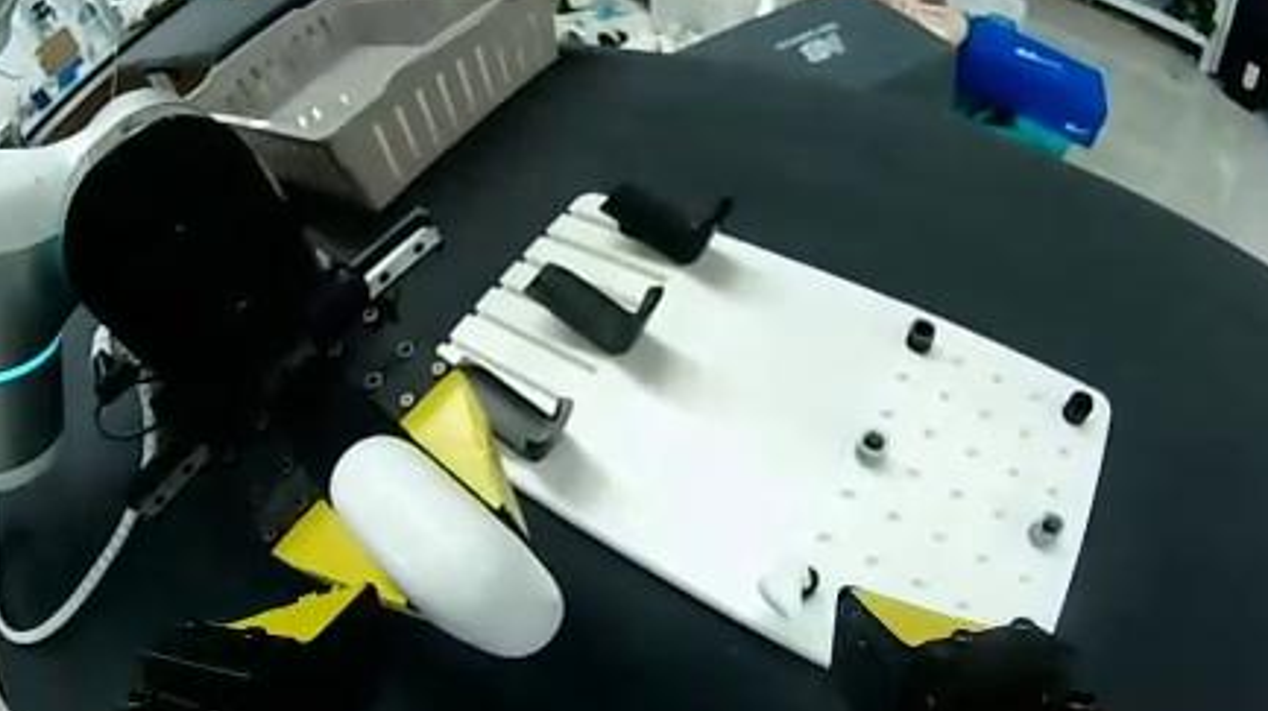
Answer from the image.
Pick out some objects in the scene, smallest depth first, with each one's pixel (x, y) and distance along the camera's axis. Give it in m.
- white pegboard: [783, 434], 0.240 m
- black plastic hook: [604, 323], 0.266 m
- black plastic hook: [642, 215], 0.293 m
- blue box: [1002, 68], 0.922 m

